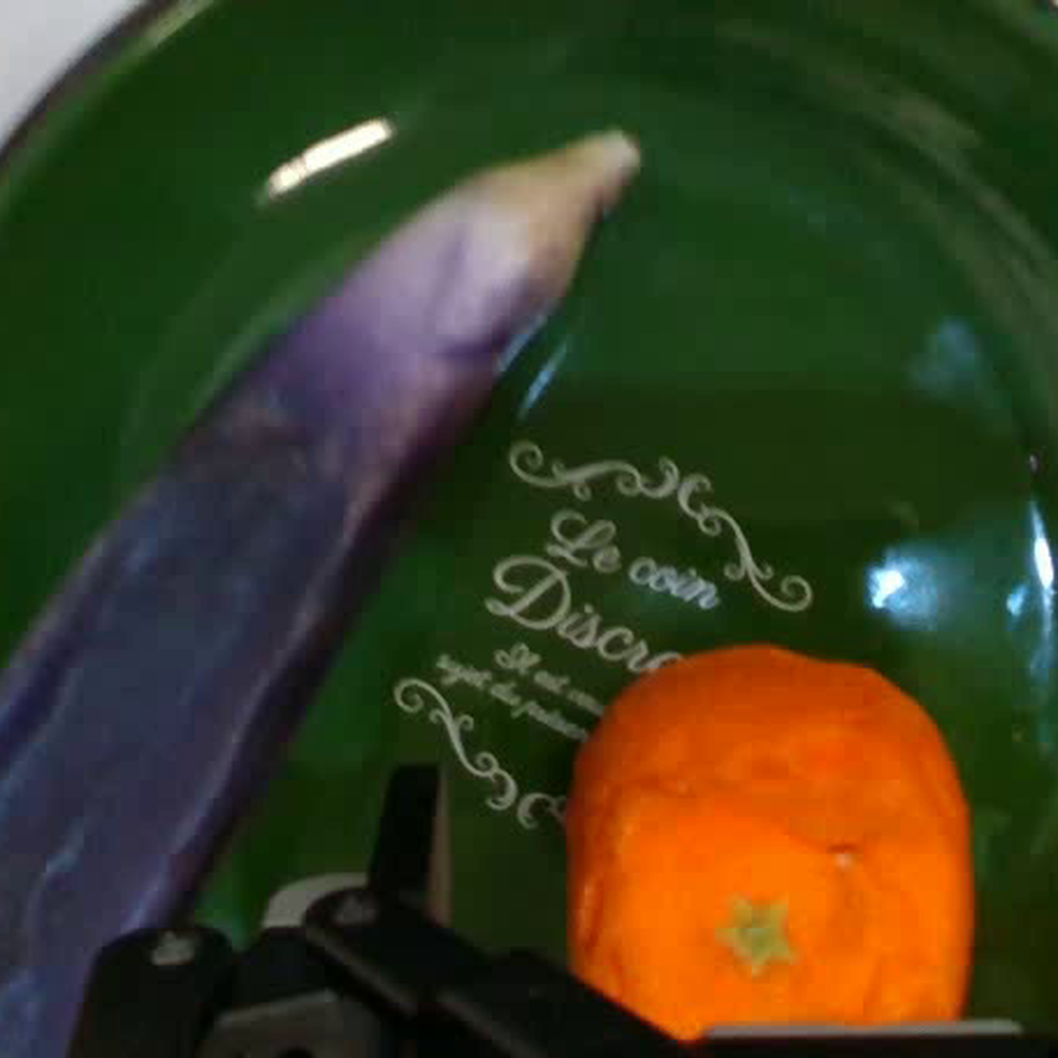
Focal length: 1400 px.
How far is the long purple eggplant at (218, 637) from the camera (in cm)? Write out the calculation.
True size ~ 3.6 cm
Edges: (88, 551), (305, 695)
Size in the image = sqrt((305 - 88)**2 + (695 - 551)**2) = 260 px
Distance = focal length * true size / size in the image = 1400 * 3.6 / 260 = 19.4 cm
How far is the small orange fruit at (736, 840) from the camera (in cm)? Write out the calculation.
True size ~ 5.5 cm
Edges: (566, 846), (972, 834)
Size in the image = sqrt((972 - 566)**2 + (846 - 834)**2) = 406 px
Distance = focal length * true size / size in the image = 1400 * 5.5 / 406 = 19.0 cm
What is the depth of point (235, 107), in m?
0.220
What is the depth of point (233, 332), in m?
0.240
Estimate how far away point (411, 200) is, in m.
0.234
